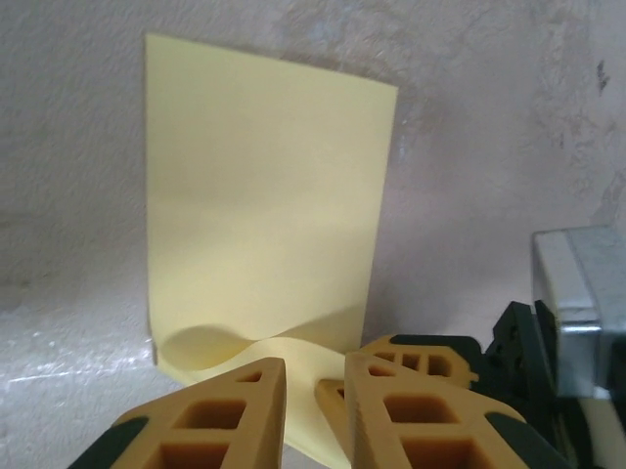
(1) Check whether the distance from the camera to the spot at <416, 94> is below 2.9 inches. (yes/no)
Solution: no
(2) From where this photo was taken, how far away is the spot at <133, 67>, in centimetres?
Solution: ~10.1 centimetres
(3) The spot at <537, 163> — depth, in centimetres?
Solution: ~26.4 centimetres
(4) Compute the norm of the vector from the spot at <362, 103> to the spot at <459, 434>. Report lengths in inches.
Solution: ~5.0 inches
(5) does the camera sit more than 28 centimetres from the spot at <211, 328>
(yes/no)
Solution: no
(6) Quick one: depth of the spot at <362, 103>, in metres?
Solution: ~0.153 metres
